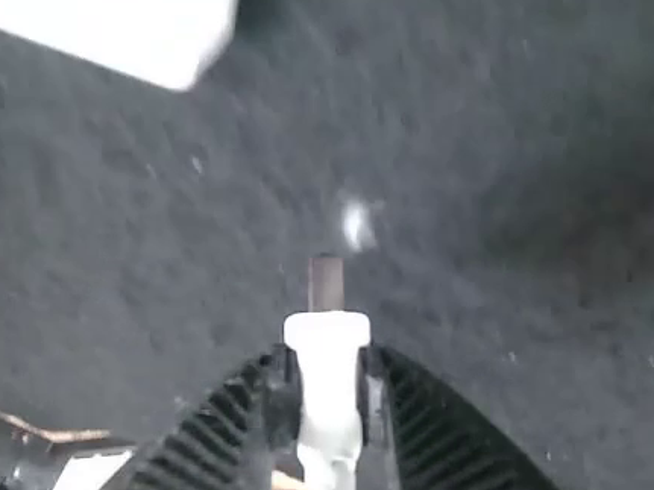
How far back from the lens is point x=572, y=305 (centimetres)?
The camera is 15.0 centimetres from point x=572, y=305.

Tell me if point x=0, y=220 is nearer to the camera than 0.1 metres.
no

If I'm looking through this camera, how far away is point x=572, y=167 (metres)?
Around 0.127 metres.

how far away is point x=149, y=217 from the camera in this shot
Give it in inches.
Around 6.4 inches.

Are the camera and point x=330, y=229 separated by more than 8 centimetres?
yes

